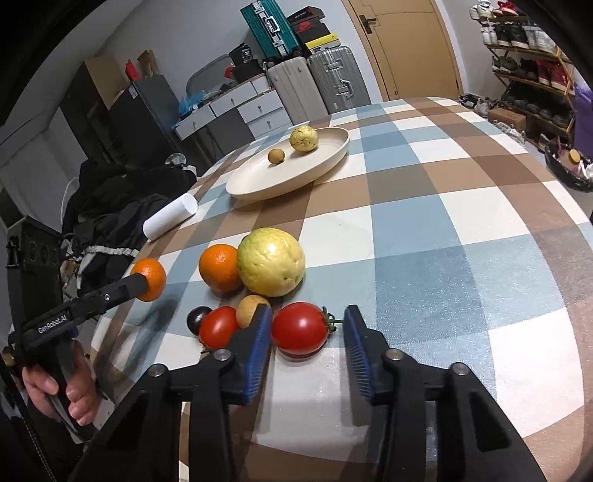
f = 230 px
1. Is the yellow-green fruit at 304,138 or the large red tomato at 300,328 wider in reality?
yellow-green fruit
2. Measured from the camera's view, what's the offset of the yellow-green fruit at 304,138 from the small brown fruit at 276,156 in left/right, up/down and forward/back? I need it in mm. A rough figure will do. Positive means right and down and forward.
(+48, -18, -31)
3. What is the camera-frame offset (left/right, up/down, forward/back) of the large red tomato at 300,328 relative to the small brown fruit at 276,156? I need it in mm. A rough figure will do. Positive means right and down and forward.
(+49, +211, -244)
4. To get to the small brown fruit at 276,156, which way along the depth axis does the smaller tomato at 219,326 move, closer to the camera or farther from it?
farther
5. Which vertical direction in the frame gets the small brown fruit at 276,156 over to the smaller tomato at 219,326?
down
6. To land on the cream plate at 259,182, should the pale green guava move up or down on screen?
up
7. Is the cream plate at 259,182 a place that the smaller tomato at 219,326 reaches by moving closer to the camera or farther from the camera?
farther
